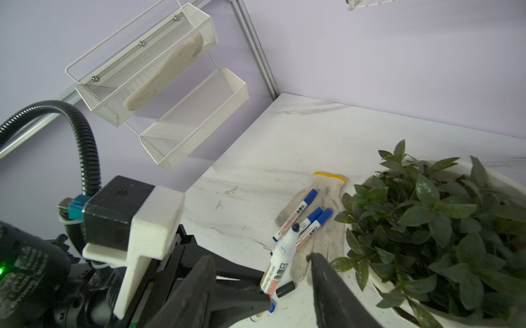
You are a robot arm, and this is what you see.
Given the gripper's current pointing direction, how far ahead of the fingertips is the white glove?
Depth-wise, along the approach, the white glove lies in front of the fingers by 18.6 centimeters.
lateral delta fingertips to the white glove
The side offset from the fingertips to the white glove works out to 12.7 centimeters right.
How far apart are the fingertips and the blue pen cap at (318, 211)?
The blue pen cap at (318, 211) is located 32.1 centimeters from the end effector's fingertips.
